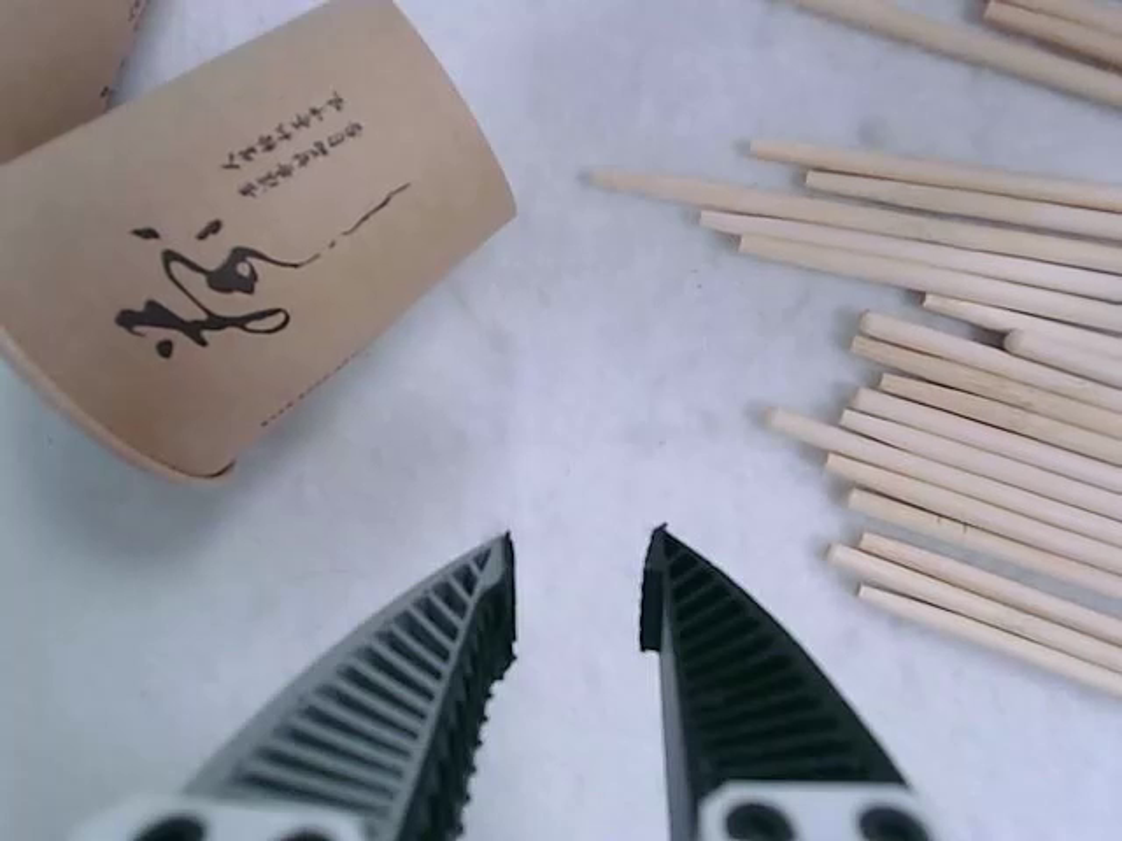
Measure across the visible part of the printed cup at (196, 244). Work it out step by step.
Actual span ≈ 8.5 cm
Endpoints: (38, 382), (424, 46)
Span in the image = √((424 − 38)² + (382 − 46)²) = 512 px
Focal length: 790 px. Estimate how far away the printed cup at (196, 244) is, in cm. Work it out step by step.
Depth = focal length × actual span / span in the image = 790 × 8.5 / 512 = 13.1 cm
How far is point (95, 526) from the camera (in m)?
0.205
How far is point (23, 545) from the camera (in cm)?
20.8
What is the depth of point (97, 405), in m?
0.129
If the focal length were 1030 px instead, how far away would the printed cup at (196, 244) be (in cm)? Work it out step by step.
Depth = focal length × actual span / span in the image = 1030 × 8.5 / 512 = 17.1 cm
